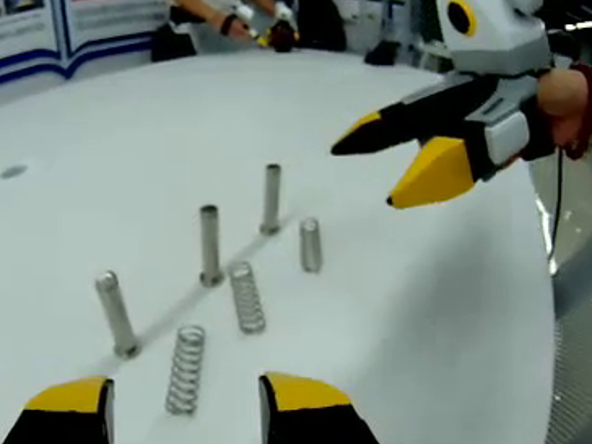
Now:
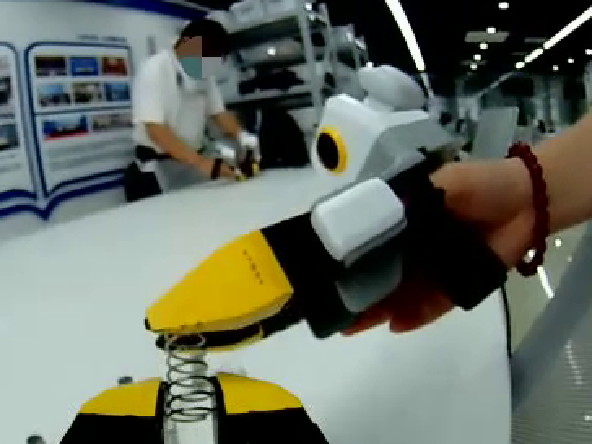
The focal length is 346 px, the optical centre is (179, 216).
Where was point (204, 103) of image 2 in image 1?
out of view
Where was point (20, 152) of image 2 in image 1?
[45, 12]
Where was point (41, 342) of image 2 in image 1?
[80, 186]
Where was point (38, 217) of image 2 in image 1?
[60, 76]
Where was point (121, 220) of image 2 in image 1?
[151, 78]
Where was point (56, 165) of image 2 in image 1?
[82, 25]
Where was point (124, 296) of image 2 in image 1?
[169, 143]
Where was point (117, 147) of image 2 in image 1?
[147, 10]
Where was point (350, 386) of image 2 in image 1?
[415, 261]
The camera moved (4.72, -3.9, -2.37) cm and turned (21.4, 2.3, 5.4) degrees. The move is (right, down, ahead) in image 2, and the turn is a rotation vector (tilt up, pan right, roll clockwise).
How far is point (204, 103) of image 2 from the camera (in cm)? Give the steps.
Same point in image 1: out of view, so can't triangulate
Depth by eye ≈ 167.7 cm
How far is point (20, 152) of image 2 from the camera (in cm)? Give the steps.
Same point in image 1: (45, 12)
Lens distortion: too large to triangulate
Depth by eye ≈ 212.0 cm
